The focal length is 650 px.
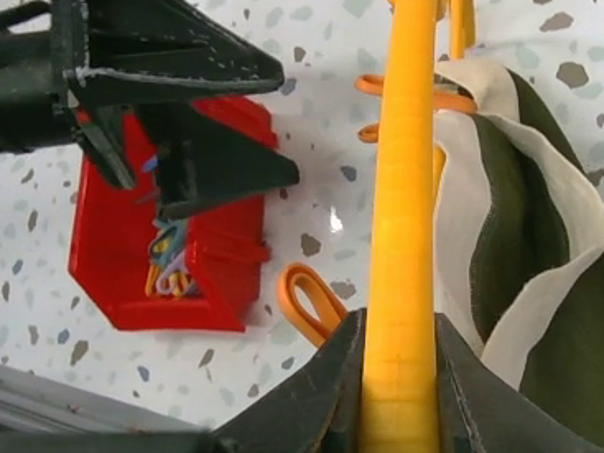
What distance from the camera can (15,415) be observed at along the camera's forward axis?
0.607m

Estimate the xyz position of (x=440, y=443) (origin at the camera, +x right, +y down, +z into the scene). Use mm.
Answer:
(19, 31, 88)

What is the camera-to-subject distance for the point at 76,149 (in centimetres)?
64.4

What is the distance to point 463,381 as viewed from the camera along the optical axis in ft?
0.315

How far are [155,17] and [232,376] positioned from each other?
276 millimetres

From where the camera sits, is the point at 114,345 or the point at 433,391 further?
the point at 114,345

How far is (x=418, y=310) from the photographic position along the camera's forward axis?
0.337 ft

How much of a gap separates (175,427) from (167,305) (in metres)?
0.102

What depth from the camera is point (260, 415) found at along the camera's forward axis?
0.087 metres

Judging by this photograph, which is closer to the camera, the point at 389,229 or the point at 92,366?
the point at 389,229

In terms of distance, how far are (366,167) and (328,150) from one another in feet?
0.119

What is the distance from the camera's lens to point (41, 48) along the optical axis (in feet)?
1.055

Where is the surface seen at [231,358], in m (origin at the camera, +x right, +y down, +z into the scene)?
(-0.051, 0.098, 0.490)

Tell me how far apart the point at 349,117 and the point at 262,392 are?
0.207 m

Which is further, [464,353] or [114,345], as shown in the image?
[114,345]

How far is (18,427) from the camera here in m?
0.596

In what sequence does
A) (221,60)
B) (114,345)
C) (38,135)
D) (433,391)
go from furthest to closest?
(114,345) → (38,135) → (221,60) → (433,391)

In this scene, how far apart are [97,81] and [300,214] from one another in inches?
9.01

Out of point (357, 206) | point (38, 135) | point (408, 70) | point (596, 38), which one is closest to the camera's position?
point (408, 70)

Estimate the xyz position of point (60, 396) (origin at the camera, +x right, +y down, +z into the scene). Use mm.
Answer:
(-205, 146, 588)

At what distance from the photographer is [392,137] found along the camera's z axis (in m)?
0.122

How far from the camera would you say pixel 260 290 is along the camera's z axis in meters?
0.487

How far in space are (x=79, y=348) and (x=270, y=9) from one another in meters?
0.328
